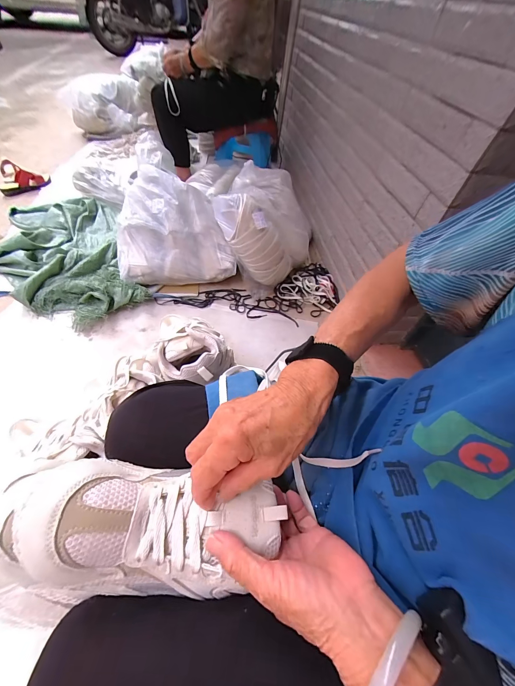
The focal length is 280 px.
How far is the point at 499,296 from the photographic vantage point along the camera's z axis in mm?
232

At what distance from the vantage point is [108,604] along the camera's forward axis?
21.5 cm

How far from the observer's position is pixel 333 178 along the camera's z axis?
41.68 inches

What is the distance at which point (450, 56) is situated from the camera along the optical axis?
53.4 cm

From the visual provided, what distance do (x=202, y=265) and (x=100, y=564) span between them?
0.941 m

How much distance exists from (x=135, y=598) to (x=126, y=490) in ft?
0.277

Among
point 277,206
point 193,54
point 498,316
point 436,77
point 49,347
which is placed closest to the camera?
point 498,316

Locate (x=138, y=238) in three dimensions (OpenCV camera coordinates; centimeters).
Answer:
(-40.8, -36.1, 95.7)

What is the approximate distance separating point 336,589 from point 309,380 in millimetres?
143

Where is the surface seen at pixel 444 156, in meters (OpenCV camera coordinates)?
(0.376, -0.376, 0.544)

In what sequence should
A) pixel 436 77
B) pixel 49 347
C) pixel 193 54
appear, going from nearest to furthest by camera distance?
1. pixel 436 77
2. pixel 49 347
3. pixel 193 54

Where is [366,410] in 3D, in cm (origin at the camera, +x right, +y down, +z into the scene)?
(13.9, 8.5, 34.7)

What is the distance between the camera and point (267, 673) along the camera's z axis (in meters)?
0.197

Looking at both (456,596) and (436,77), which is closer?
(456,596)

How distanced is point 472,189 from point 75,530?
2.496 feet

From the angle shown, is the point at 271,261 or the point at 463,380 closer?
the point at 463,380

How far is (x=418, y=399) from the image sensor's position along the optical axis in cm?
25.3

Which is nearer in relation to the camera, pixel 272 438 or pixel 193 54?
pixel 272 438

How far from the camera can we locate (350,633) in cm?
17.2

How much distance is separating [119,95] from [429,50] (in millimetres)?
2252

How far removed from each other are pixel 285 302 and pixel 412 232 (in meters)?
0.486

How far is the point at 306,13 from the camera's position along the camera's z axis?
1.363 metres

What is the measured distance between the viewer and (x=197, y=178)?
1296 millimetres
